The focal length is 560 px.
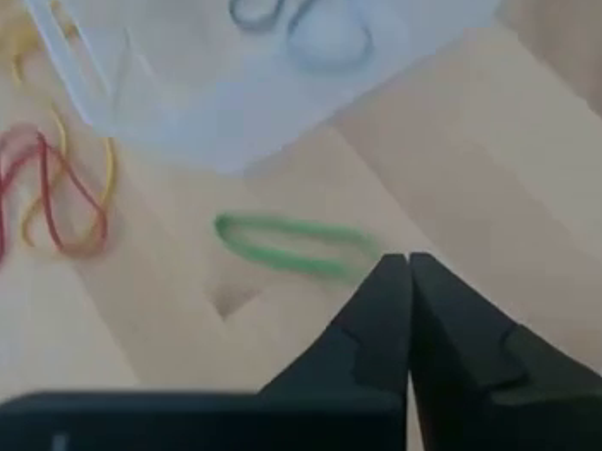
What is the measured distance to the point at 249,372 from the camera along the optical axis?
248mm

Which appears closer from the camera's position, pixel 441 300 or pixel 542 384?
pixel 542 384

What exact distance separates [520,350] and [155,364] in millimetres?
218

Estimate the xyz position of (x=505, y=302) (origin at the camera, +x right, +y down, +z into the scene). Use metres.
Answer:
(0.085, 0.032, 0.227)

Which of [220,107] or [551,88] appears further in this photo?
[551,88]

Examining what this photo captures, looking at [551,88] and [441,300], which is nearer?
[441,300]

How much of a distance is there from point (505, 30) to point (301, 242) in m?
0.139

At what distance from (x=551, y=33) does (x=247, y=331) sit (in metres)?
0.195

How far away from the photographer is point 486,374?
0.062 metres

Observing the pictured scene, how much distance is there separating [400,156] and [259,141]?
6.4 centimetres

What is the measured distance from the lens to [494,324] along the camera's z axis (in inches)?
2.91

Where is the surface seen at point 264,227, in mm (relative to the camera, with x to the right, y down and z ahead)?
(-16, 0, 260)

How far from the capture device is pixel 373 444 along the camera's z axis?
0.112ft

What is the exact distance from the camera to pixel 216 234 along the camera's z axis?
265 mm

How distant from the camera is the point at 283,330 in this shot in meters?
0.248

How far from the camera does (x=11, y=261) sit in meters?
0.289

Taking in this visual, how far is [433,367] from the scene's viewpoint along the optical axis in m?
0.082
